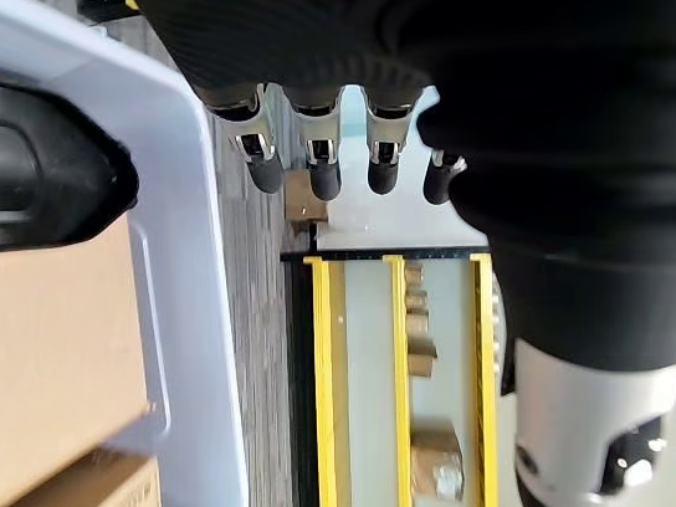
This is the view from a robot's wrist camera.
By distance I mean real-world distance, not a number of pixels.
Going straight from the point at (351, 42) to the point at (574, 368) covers 68 mm.
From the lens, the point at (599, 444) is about 61 mm away.
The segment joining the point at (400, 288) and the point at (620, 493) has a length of 1372 mm.
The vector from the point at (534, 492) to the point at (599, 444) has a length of 18 mm.
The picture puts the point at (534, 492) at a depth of 70 mm.
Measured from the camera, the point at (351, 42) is 74 mm away.
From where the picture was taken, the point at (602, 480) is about 62 mm away.
